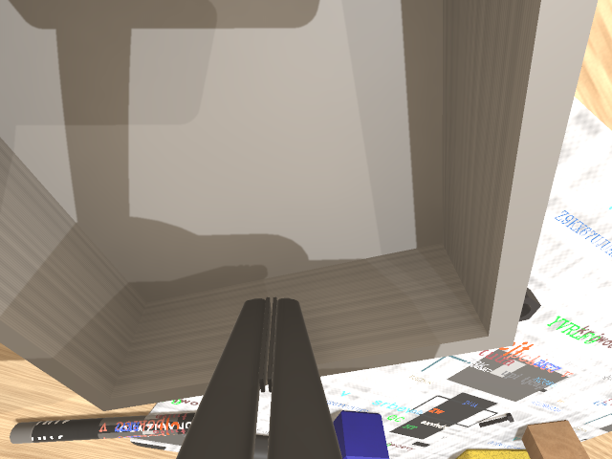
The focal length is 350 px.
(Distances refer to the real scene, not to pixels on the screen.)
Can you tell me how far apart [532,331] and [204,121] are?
17.4cm

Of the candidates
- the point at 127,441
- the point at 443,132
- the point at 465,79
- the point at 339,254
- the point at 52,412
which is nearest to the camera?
the point at 465,79

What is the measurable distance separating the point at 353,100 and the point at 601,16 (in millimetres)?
61

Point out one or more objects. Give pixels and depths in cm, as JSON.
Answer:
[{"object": "marker", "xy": [101, 427], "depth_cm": 20.4}, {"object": "bolt", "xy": [497, 421], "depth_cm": 23.2}, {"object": "tray", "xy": [273, 178], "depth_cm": 10.4}, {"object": "block", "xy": [360, 435], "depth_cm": 20.8}, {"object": "cube", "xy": [553, 441], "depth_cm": 23.4}]

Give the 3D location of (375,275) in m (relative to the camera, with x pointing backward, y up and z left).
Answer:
(-0.121, -0.016, -0.024)

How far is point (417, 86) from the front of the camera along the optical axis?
0.089 metres

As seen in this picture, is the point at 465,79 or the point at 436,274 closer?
the point at 465,79

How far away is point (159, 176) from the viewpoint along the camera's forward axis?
103 millimetres

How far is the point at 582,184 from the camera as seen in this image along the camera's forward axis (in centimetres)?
11.4

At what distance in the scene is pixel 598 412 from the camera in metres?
0.236

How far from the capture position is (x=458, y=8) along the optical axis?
7.0cm

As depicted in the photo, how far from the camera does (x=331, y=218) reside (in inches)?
4.54

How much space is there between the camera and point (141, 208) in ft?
0.360

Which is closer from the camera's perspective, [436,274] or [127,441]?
[436,274]

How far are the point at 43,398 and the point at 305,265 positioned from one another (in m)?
0.180

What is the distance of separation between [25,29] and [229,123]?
0.156ft

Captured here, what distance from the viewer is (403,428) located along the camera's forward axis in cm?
24.1

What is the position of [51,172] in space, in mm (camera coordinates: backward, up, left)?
(-100, 16, 73)
